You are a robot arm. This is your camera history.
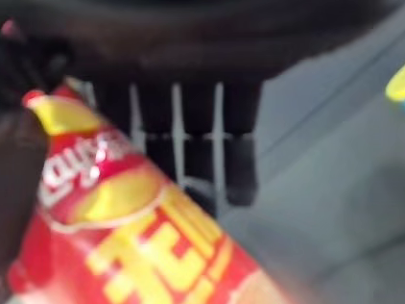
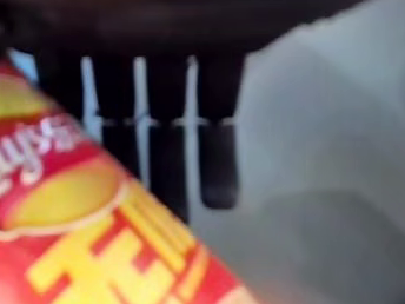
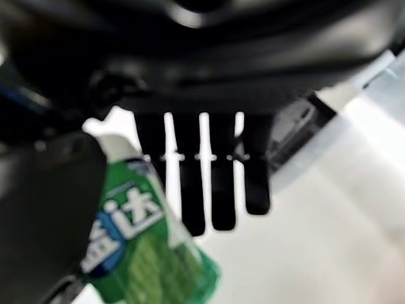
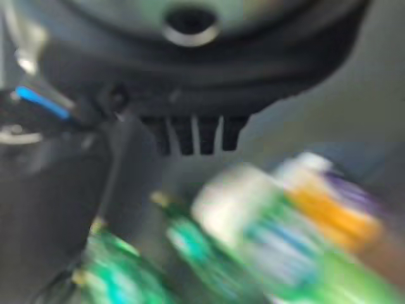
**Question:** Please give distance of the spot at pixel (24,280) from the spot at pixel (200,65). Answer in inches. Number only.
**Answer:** 3.7

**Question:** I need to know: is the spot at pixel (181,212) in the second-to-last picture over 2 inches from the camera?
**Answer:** Yes.

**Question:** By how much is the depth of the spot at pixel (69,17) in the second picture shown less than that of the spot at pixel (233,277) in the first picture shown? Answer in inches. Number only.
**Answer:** 0.8

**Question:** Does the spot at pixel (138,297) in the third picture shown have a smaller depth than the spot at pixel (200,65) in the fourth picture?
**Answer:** No.

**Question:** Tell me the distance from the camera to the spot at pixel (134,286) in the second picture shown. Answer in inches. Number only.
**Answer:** 2.9

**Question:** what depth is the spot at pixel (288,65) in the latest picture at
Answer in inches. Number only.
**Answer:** 2.0

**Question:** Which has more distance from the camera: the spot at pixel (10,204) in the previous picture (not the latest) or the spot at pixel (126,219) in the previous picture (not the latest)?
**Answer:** spot at pixel (126,219) in the previous picture (not the latest)

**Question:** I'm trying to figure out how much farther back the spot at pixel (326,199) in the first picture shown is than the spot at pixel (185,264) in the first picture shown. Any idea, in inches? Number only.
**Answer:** 12.4

